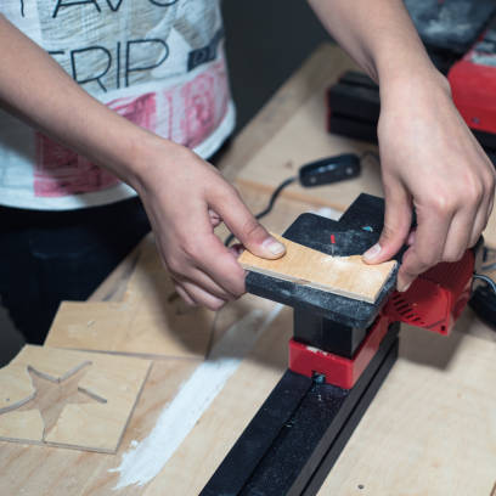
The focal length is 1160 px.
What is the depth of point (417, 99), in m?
0.788
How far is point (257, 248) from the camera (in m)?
0.773
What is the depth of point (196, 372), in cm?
88.0
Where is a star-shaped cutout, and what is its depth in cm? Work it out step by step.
Position in the image: (56, 395)
Edge pixels: (11, 410), (102, 398)
Size in the image = sqrt((102 - 11)^2 + (410 - 398)^2) = 92 px
Physical size ≈ 6.8 cm
Distance from the camera = focal length * physical size / size in the image = 1160 * 6.8 / 92 = 85.7 cm
